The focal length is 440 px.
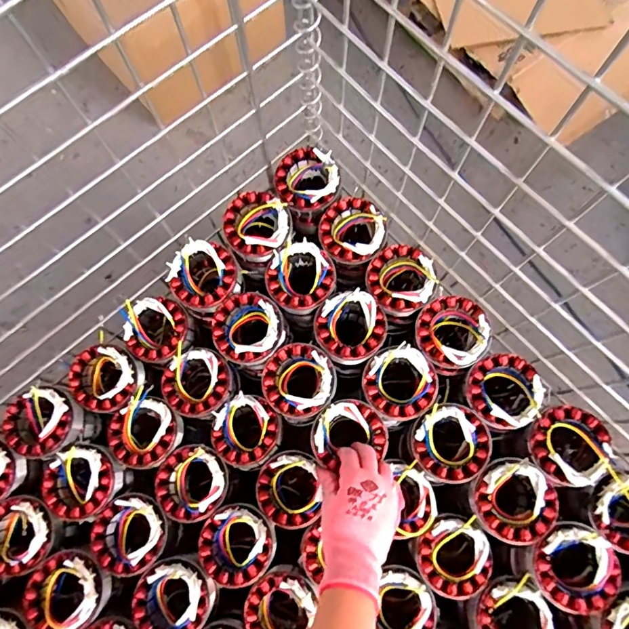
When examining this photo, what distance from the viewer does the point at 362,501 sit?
44.0 cm

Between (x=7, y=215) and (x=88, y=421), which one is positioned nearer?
(x=7, y=215)

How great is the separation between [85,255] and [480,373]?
18.03 inches

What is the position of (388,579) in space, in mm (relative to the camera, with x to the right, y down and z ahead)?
(86, 307, 514)

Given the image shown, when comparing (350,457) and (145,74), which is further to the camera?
(350,457)

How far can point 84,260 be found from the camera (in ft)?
1.506

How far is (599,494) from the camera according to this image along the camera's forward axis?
496 mm

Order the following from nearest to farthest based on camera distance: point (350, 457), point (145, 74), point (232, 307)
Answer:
point (145, 74)
point (350, 457)
point (232, 307)

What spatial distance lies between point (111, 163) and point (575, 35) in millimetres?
980

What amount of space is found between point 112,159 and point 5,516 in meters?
0.450

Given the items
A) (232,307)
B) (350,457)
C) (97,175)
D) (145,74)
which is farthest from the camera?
(232,307)

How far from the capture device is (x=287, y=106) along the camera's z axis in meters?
0.507

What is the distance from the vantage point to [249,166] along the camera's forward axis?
0.538 meters

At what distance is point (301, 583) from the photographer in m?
0.511

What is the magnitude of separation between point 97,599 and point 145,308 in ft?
1.136

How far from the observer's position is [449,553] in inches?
23.19

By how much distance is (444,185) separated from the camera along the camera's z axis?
1143 millimetres

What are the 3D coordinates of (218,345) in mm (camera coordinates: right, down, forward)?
(-117, 38, 540)

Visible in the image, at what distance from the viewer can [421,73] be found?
3.927ft

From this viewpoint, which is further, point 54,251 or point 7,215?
point 54,251

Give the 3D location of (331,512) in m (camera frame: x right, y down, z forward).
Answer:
(0.017, 0.199, 0.447)

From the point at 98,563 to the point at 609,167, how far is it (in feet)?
4.336

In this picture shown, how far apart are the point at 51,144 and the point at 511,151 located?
110.5 centimetres
